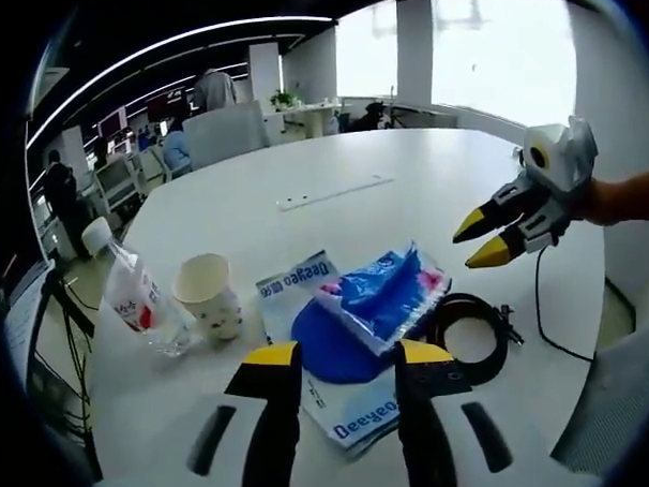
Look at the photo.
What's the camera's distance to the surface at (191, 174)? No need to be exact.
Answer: Roughly 79 centimeters from the viewpoint.
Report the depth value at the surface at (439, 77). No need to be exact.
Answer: About 190 centimeters from the camera.
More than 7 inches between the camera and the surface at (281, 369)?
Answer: No
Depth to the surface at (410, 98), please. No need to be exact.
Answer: Approximately 237 centimeters.
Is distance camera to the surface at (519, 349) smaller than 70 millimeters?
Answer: No
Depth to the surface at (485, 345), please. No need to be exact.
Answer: About 18 centimeters.
